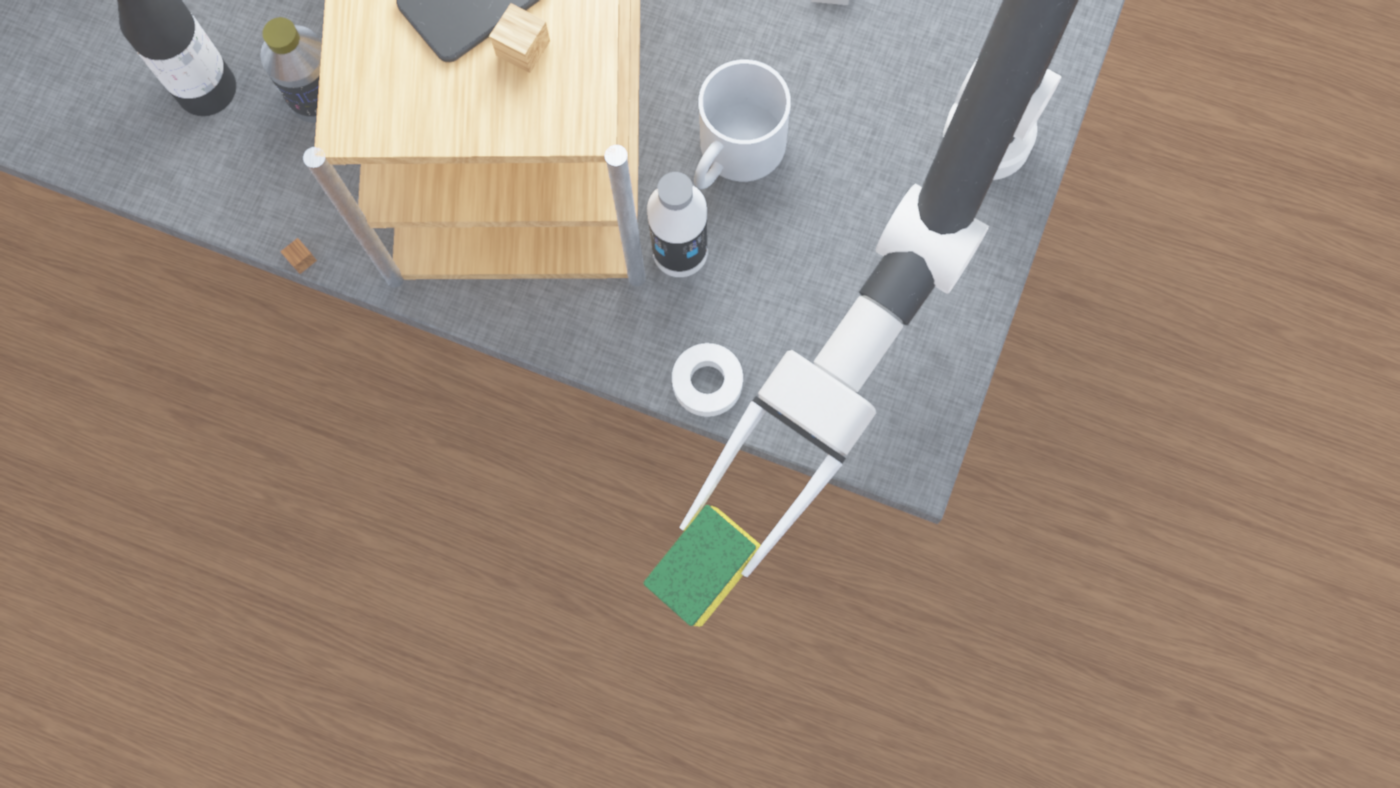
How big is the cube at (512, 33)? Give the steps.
True span ≈ 3.9 cm
Opposite edges: (496, 25), (543, 50)
Span in the image = √((543 − 496)² + (50 − 25)²) = 53 px
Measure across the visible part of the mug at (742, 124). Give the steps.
True span ≈ 11.1 cm
Opposite edges: (739, 180), (747, 60)
Span in the image = √((747 − 739)² + (180 − 60)²) = 120 px
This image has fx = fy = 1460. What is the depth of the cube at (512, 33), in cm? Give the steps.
Distance = focal length × true span / span in the image = 1460 × 3.9 / 53 = 107.4 cm
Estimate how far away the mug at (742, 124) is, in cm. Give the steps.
Distance = focal length × true span / span in the image = 1460 × 11.1 / 120 = 135.1 cm
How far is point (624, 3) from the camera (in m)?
1.280
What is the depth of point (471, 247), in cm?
136.8
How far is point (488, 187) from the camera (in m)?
1.238
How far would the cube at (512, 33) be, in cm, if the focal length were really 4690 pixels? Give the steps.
Distance = focal length × true span / span in the image = 4690 × 3.9 / 53 = 345.1 cm
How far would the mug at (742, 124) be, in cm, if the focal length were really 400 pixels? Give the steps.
Distance = focal length × true span / span in the image = 400 × 11.1 / 120 = 37.0 cm
